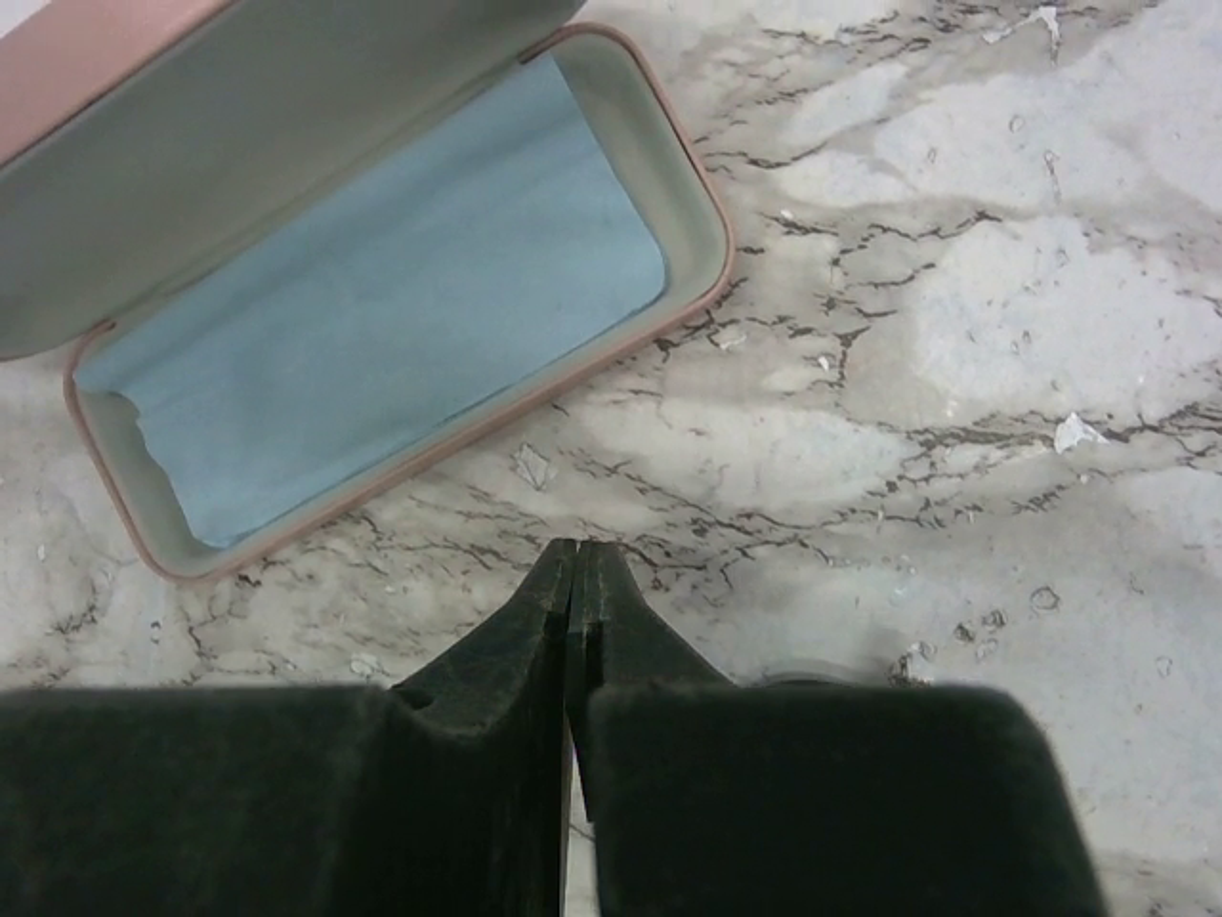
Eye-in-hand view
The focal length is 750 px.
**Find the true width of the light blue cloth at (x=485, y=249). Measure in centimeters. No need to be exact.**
I'd say 6 centimeters.

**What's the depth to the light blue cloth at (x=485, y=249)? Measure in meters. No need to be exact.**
That's 0.18 meters.

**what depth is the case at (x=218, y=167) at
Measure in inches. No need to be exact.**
It's roughly 6 inches from the lens.

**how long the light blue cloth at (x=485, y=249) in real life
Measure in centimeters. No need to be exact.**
Estimated 14 centimeters.

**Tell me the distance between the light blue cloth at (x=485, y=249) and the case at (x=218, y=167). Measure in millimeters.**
I'd say 57 millimeters.

